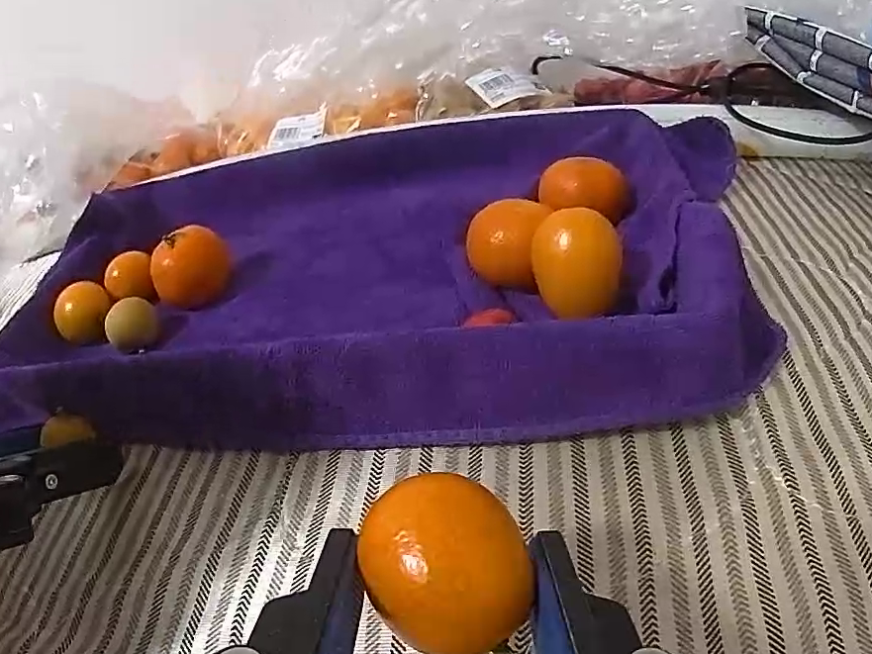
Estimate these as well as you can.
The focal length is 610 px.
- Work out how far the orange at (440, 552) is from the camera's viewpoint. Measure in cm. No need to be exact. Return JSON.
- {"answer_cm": 10}
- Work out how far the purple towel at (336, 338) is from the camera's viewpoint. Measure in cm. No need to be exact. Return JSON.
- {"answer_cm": 18}
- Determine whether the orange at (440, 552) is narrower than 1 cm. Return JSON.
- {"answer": false}
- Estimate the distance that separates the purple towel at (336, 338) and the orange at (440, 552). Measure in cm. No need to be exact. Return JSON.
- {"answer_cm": 10}
